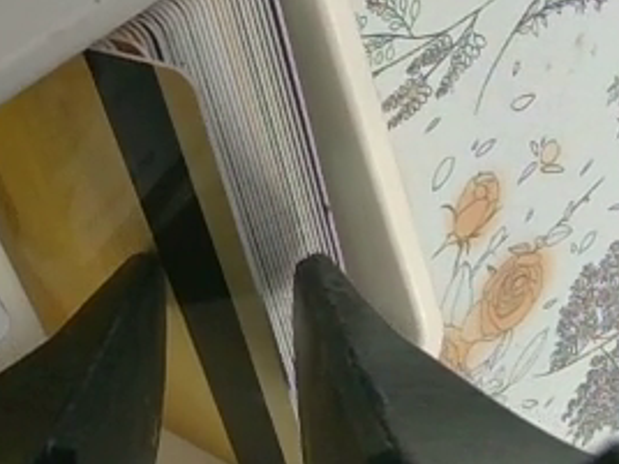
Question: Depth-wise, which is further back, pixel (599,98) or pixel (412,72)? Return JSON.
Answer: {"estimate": "pixel (599,98)"}

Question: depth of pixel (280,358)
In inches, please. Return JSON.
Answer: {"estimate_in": 6.0}

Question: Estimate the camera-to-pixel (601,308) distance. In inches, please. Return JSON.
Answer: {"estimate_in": 13.3}

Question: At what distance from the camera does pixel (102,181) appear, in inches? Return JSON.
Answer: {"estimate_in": 5.8}

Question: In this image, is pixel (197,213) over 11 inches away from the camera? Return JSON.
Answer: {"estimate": false}

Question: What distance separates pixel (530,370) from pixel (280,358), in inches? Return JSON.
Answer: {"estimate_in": 7.5}

